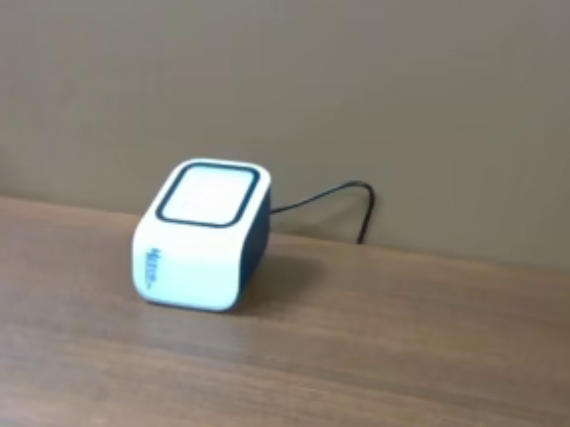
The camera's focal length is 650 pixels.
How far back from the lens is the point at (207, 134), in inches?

26

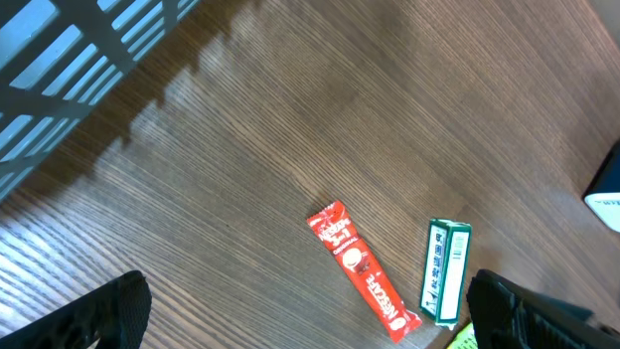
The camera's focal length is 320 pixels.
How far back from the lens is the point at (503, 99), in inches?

14

